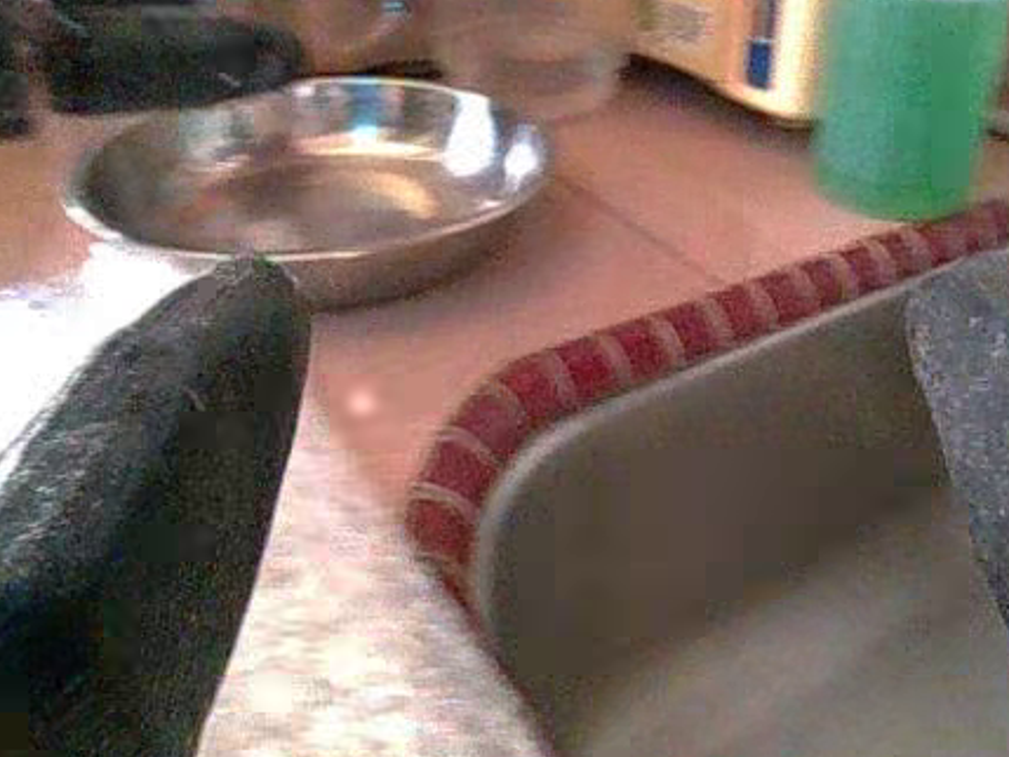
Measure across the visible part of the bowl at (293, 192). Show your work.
Physical size ≈ 14.7 cm
Opposite edges: (74, 192), (539, 192)
Size in pixels = 539 − 74 = 465 px
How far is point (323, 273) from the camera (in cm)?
27.3
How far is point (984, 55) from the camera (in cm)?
32.3
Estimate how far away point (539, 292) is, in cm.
30.6
